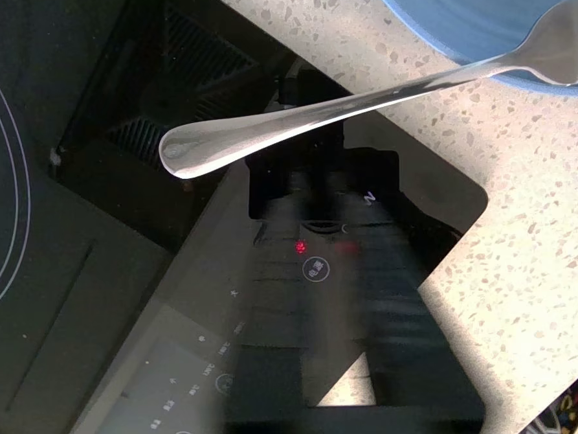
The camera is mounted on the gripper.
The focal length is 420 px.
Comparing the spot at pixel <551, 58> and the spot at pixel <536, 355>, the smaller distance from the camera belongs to the spot at pixel <551, 58>.
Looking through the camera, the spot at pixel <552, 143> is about 18 centimeters away.
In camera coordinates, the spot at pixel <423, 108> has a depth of 18 centimeters.
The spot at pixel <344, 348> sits 20 centimeters from the camera.
